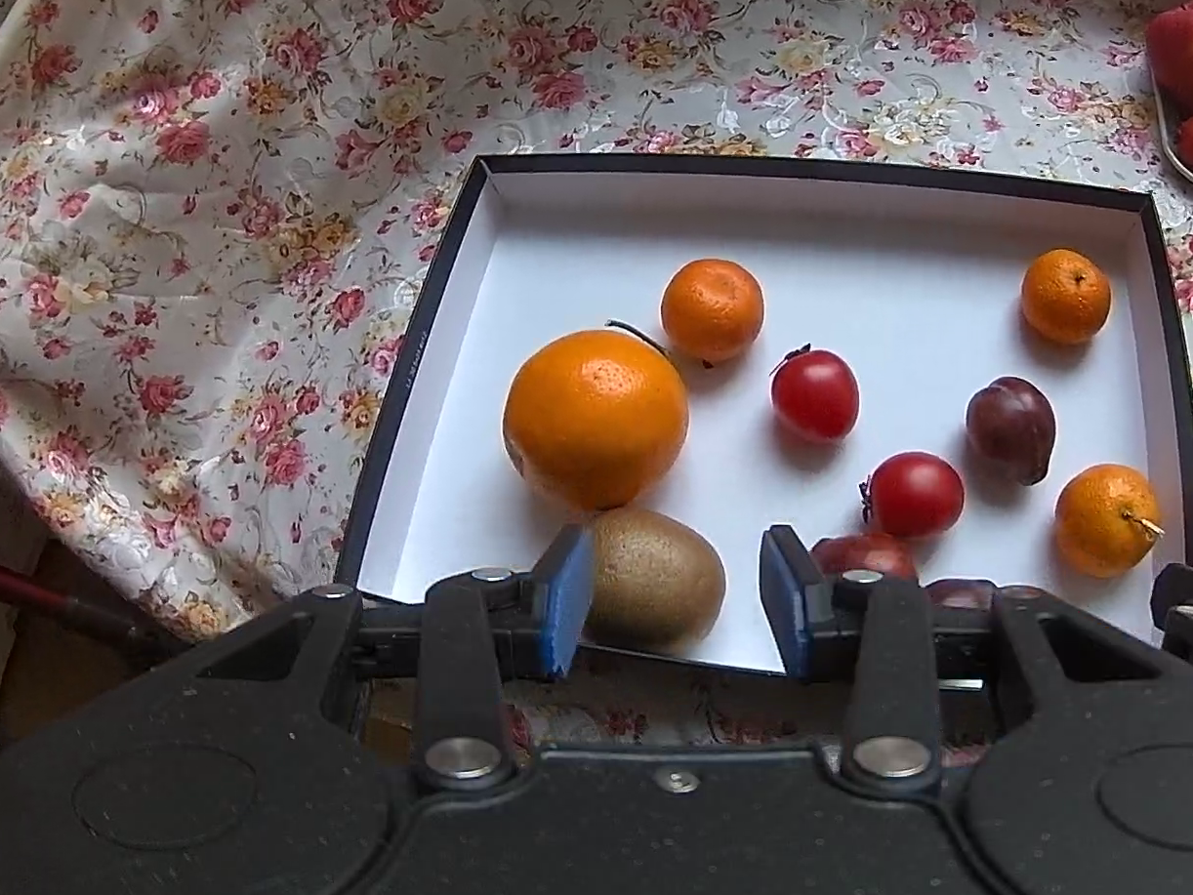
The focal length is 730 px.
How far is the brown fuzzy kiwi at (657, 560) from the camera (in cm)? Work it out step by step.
Real size ≈ 4.8 cm
Endpoints: (657, 511), (657, 650)
Size in pixels = 650 - 511 = 139 px
Distance = focal length · real size / size in pixels = 730 · 4.8 / 139 = 25.2 cm
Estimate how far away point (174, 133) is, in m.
0.280
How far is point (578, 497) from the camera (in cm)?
24.9
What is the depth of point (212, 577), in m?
0.335
